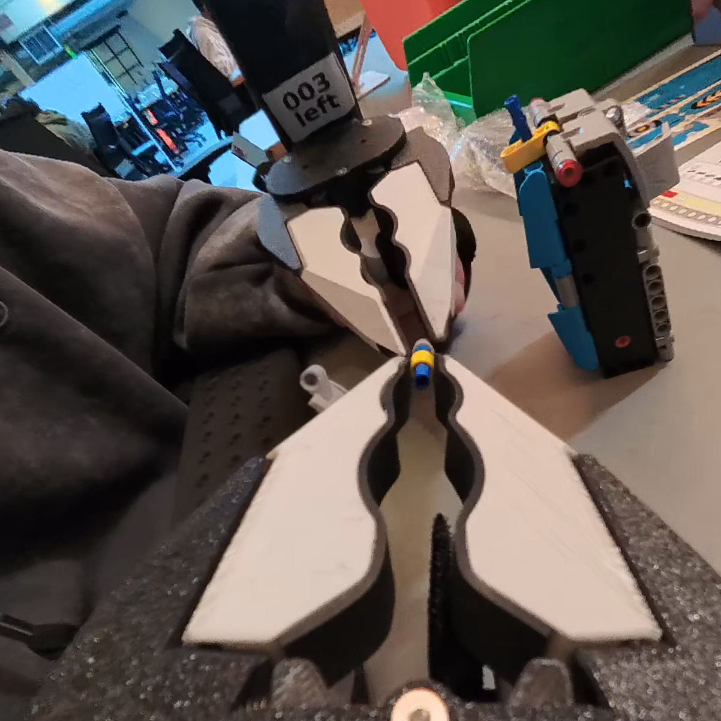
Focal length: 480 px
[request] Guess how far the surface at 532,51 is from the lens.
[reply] 460 millimetres
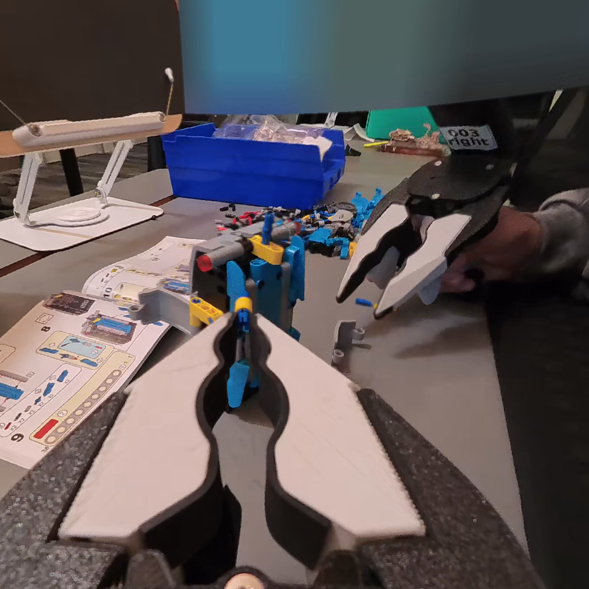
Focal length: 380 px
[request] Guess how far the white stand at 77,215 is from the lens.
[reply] 556 millimetres
